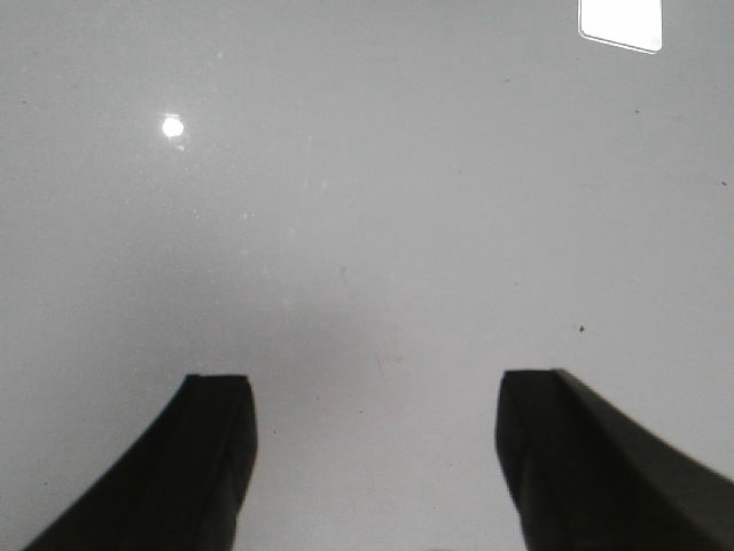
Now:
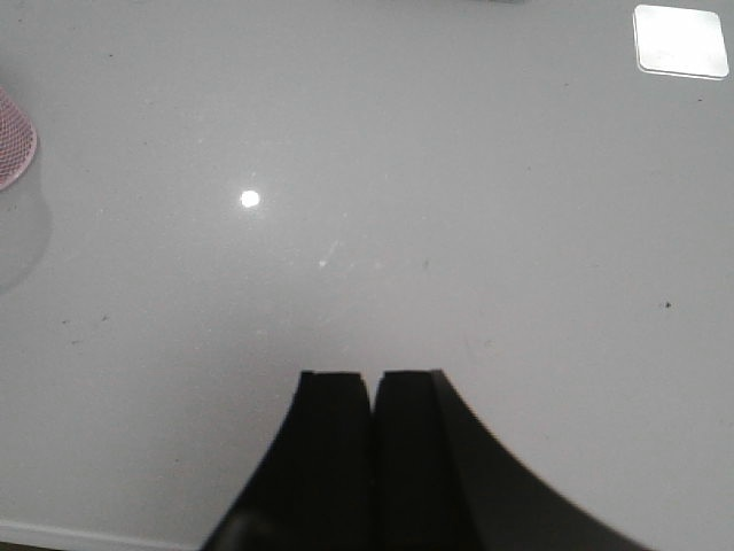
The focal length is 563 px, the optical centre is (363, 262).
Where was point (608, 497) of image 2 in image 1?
[504, 525]
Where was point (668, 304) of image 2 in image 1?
[581, 329]
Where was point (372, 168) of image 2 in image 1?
[294, 156]
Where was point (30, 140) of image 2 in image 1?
out of view
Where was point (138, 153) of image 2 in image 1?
[18, 113]
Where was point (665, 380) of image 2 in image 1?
hidden
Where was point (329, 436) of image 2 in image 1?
on the gripper
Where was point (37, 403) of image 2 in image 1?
out of view
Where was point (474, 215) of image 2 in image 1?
[399, 219]
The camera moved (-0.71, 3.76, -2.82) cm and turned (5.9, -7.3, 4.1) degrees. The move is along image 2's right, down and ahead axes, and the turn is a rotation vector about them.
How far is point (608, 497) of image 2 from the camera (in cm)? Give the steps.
In image 1: (504, 525)
Lens distortion: small
With the camera's turn undone = (504, 525) rotated by (-5.9, 7.3, -4.1) degrees = (617, 599)
Shift in y = 599 − 497 = 102 px
Pixels from centre = 599 − 262 = 337 px
Depth = (focal length × move down − pixels from centre × move ahead) / shift = (563 × 3.76 − 337 × (-2.82)) / 102 = (2116.88 − (-950.34)) / 102 = 3067.22 / 102 = 30.1 cm
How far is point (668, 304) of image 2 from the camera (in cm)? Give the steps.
In image 1: (581, 329)
Lens distortion: small
With the camera's turn undone = (581, 329) rotated by (-5.9, 7.3, -4.1) degrees = (680, 375)
Shift in y = 375 − 304 = 71 px
Pixels from centre = 375 − 262 = 113 px
Depth = (focal length × move down − pixels from centre × move ahead) / shift = (563 × 3.76 − 113 × (-2.82)) / 71 = (2116.88 − (-318.66)) / 71 = 2435.54 / 71 = 34.3 cm
